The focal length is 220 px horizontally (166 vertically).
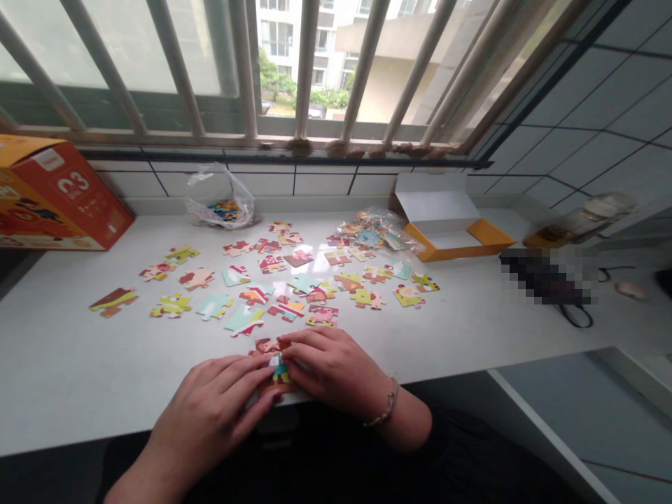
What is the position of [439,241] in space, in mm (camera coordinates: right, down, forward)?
(263, -36, 620)

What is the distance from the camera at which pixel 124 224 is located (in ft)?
1.449

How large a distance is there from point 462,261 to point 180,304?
2.004ft

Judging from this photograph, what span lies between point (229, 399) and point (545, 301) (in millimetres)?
676

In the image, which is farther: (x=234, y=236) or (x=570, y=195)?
(x=570, y=195)

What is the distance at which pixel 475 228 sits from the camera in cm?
66.5

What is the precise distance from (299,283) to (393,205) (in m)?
0.434

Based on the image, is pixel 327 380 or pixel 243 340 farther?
pixel 243 340

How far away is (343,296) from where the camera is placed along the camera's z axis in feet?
1.410

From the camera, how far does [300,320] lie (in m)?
0.376

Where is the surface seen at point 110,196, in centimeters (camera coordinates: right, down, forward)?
(-44.9, -14.9, 39.5)

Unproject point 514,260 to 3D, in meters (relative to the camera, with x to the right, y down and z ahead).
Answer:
(0.430, 0.027, 0.611)

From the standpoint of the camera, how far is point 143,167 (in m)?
0.411

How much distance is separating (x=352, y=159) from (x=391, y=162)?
10.3 cm

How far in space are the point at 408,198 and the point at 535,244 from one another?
1.164 ft

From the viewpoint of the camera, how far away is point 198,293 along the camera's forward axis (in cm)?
37.2

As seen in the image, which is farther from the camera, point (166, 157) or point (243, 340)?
point (166, 157)

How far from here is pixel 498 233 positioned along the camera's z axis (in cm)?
61.3

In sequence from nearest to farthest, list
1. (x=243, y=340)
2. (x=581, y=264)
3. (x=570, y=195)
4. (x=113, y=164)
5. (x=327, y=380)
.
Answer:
(x=327, y=380)
(x=243, y=340)
(x=113, y=164)
(x=581, y=264)
(x=570, y=195)

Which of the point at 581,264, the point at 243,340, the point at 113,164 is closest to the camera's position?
the point at 243,340

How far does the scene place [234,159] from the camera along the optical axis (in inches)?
17.67

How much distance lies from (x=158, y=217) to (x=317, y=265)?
1.372 feet

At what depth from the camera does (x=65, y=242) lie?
35.4 cm
